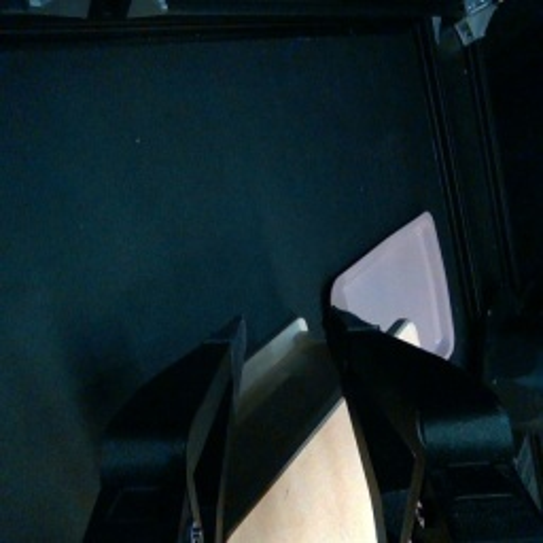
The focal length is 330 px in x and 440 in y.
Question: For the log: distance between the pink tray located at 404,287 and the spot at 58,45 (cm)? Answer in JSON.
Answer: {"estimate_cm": 40.4}

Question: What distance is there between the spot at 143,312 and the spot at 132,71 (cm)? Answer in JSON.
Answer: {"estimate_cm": 13.3}

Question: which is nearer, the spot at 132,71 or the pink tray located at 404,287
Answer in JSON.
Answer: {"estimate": "spot at 132,71"}

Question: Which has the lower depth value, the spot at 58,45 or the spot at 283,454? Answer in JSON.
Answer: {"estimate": "spot at 283,454"}

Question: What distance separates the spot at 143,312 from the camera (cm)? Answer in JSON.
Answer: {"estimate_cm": 23.2}

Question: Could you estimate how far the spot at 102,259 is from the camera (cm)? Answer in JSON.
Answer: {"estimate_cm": 21.8}

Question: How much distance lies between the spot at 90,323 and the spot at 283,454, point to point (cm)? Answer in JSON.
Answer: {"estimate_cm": 13.9}

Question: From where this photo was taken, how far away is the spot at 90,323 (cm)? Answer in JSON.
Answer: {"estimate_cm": 21.1}

